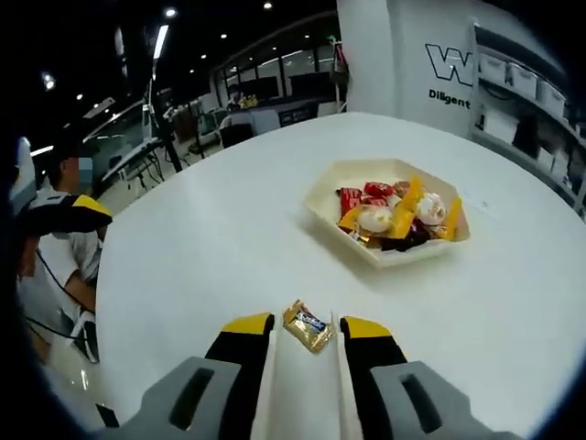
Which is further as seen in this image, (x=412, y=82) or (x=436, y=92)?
(x=412, y=82)

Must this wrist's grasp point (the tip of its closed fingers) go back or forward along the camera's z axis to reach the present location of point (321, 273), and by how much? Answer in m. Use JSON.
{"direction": "forward", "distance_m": 0.058}

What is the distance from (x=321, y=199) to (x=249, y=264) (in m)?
0.12

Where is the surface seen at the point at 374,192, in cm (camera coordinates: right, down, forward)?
(9.7, -5.3, 25.5)

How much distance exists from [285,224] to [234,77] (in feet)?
18.79

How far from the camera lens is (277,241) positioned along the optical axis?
0.23m

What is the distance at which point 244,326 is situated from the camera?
8.3 centimetres

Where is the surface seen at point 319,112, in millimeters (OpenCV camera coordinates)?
(182, -1464, 2096)

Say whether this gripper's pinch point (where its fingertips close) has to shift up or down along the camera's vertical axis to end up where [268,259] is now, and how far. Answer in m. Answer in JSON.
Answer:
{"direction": "up", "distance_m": 0.022}

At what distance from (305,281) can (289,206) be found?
0.417 ft

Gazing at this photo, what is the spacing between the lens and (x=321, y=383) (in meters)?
0.11

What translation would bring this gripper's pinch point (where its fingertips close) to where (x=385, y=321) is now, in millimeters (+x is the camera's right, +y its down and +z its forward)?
(56, 21, 12)

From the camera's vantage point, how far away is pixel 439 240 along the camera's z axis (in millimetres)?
160

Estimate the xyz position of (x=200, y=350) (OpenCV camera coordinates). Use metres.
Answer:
(-0.093, 0.109, 0.131)

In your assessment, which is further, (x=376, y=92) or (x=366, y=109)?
(x=366, y=109)

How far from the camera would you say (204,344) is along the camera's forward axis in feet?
0.45

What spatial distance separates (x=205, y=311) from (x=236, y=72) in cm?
576.9

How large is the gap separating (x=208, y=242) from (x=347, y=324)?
0.21 meters

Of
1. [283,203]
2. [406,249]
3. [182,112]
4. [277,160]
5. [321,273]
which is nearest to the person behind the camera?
[406,249]

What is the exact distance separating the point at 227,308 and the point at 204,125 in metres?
4.93

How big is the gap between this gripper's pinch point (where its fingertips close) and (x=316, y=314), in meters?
0.03

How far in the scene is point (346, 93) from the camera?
2057mm

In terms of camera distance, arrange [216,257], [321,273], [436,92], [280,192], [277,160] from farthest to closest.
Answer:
[436,92] > [277,160] > [280,192] > [216,257] > [321,273]

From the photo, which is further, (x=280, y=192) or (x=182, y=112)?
(x=182, y=112)

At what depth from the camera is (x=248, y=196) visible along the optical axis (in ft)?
1.03

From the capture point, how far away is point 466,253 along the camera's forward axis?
0.562 ft

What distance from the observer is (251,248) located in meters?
0.22
